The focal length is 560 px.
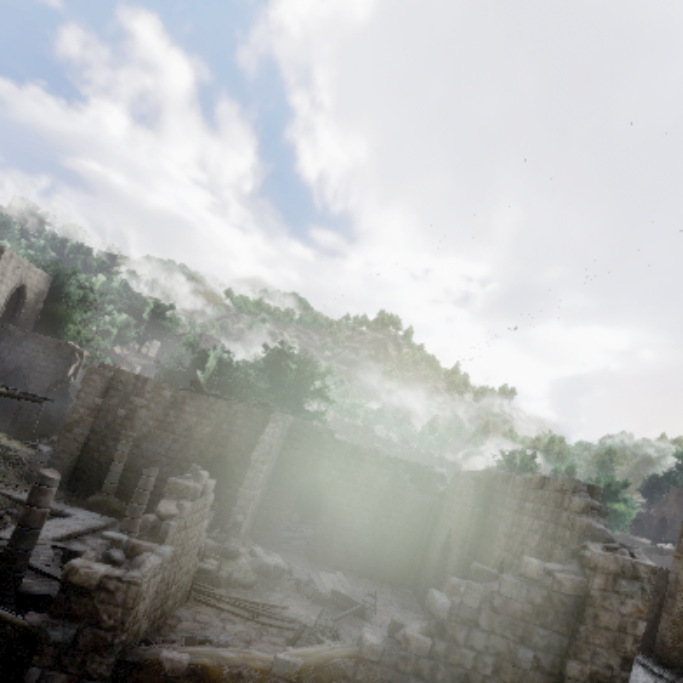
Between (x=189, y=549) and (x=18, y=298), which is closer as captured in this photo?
(x=189, y=549)

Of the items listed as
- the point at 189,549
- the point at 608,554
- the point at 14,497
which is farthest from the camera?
the point at 14,497

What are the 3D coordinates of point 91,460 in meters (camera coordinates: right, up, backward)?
(-12.82, -6.47, -30.56)

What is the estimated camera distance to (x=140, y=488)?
67.6 ft

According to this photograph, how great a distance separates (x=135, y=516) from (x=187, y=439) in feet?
34.4

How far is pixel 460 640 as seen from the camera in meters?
10.5

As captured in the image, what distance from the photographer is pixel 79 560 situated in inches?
421

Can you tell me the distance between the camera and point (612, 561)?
10.3 metres

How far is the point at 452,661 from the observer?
10.4 metres

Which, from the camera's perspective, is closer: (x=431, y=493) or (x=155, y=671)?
(x=155, y=671)

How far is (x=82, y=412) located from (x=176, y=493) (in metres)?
19.1

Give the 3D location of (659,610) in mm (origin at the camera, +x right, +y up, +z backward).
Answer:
(26811, -22790, -41929)

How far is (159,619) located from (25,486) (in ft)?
49.4

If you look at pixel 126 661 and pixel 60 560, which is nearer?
pixel 126 661

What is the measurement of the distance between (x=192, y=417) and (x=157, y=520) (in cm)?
1827

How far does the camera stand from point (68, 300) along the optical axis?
145 feet

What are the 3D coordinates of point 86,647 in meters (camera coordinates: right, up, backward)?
(-4.53, -5.56, -10.18)

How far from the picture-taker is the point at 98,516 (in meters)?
24.8

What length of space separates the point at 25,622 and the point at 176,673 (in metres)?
2.94

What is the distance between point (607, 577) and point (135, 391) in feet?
87.2

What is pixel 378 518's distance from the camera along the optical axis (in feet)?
97.7

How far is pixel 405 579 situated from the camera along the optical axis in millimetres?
29094

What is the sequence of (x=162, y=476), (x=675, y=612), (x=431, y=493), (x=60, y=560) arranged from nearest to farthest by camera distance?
1. (x=60, y=560)
2. (x=162, y=476)
3. (x=431, y=493)
4. (x=675, y=612)
